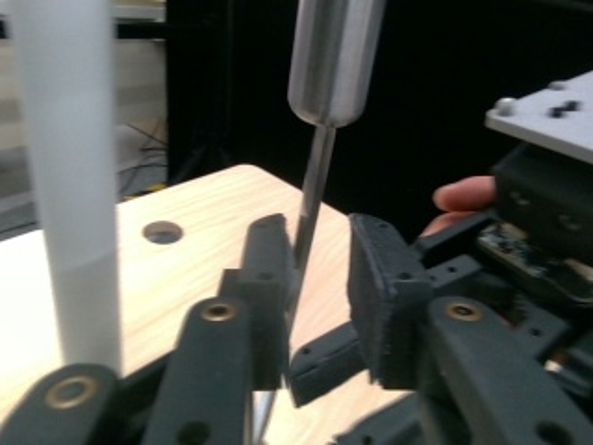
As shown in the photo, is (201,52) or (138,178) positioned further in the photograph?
(138,178)

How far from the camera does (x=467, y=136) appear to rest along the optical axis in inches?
40.72

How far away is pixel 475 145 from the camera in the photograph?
102.9 centimetres

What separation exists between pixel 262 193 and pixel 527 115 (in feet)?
1.632

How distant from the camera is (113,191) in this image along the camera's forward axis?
0.366 ft

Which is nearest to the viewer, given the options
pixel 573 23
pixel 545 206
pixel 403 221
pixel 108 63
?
pixel 108 63

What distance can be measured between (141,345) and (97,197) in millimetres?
293

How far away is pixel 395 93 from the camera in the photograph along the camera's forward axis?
1.102m

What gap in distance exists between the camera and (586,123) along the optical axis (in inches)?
5.77

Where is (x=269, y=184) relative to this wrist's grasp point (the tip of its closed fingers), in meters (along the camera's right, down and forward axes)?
(-0.050, -0.070, 0.550)

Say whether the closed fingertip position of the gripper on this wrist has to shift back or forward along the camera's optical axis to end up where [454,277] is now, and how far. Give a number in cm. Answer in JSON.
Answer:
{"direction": "forward", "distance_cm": 5.5}

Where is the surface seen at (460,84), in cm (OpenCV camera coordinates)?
(40.4, -34.1, 100.8)

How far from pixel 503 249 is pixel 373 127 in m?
1.045

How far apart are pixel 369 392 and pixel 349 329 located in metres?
0.257

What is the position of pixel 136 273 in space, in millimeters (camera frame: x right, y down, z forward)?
(-176, 56, 433)

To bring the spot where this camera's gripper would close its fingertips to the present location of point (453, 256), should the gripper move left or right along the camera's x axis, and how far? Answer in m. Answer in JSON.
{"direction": "right", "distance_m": 0.067}

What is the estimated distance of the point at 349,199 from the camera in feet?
4.249

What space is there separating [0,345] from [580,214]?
410mm

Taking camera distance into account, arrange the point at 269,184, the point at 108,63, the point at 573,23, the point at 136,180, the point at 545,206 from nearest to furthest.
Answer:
the point at 108,63 < the point at 545,206 < the point at 269,184 < the point at 573,23 < the point at 136,180

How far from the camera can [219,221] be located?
546 millimetres

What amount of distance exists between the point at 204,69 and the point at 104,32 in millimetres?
1400

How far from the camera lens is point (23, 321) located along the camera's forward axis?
1.153 ft

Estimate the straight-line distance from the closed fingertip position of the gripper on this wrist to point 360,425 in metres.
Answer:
0.058

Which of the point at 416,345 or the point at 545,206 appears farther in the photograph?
the point at 545,206

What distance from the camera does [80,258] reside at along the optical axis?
0.369 ft

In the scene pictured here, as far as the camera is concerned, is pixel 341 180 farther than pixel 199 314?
Yes

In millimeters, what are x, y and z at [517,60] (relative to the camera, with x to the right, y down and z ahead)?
(499, -367, 925)
